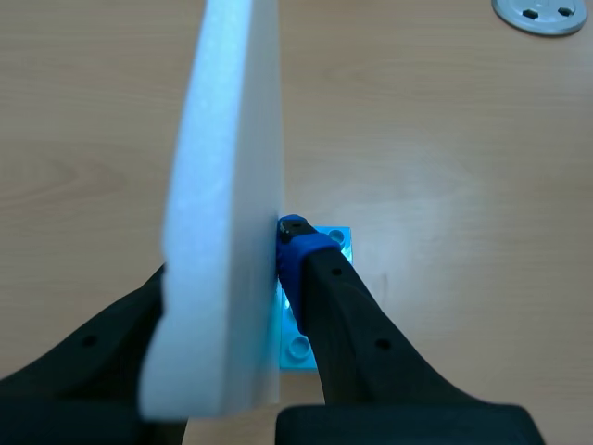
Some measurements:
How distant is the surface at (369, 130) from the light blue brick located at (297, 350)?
Approximately 6.5 inches.
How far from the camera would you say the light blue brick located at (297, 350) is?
Approximately 5.8 inches.
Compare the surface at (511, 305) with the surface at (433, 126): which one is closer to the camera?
The surface at (511, 305).
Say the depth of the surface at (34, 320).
Approximately 7.4 inches.
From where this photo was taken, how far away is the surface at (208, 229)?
Approximately 2.4 inches.
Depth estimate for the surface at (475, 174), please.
Approximately 9.3 inches.
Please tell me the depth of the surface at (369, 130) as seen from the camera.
Approximately 10.0 inches.
